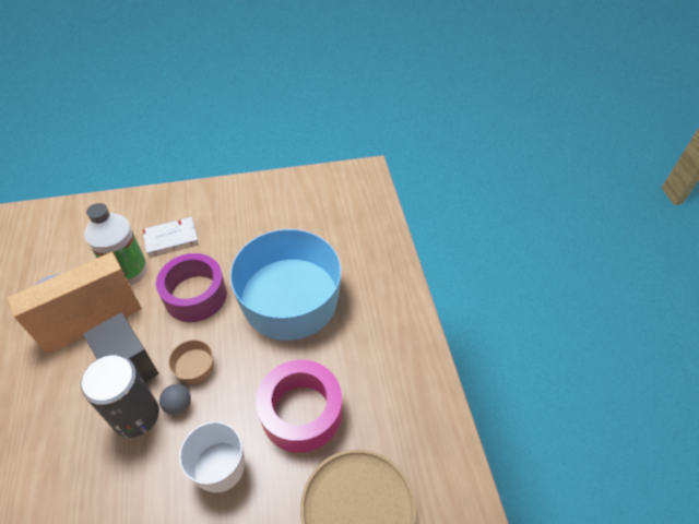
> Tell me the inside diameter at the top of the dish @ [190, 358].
6.1 centimetres.
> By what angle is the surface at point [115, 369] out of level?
0°.
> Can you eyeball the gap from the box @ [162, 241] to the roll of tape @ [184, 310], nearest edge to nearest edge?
5.2 centimetres.
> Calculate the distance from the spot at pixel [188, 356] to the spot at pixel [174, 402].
9.4 centimetres.
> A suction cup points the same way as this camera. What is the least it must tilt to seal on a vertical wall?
52°.
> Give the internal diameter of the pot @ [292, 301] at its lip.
16.5 centimetres.
